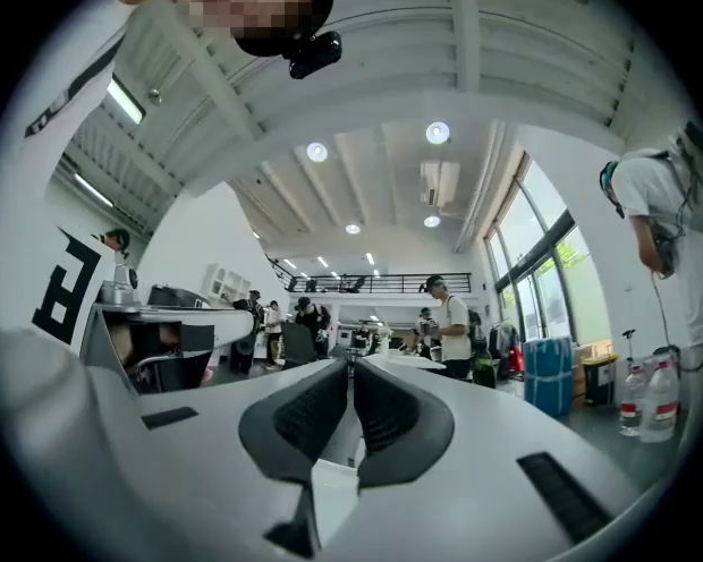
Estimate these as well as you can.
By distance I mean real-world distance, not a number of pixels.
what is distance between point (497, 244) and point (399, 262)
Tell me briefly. Around 3.46 m.
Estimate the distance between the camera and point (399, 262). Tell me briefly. Looks like 6.54 m.
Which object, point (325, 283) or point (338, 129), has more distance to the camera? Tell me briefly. Point (325, 283).
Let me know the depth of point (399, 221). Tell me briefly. Roughly 6.68 m from the viewpoint.
